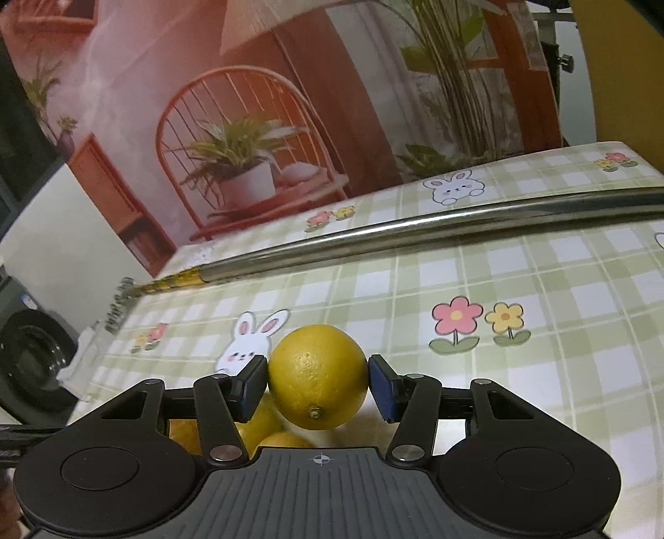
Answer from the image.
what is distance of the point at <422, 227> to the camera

29.7 cm

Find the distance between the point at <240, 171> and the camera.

68.2 cm

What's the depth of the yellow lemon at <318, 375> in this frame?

11.5 cm

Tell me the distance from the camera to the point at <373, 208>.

42.2 cm

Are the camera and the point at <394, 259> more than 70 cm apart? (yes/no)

no

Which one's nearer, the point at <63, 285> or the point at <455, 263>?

the point at <455, 263>

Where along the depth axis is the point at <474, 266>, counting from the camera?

25.9 cm

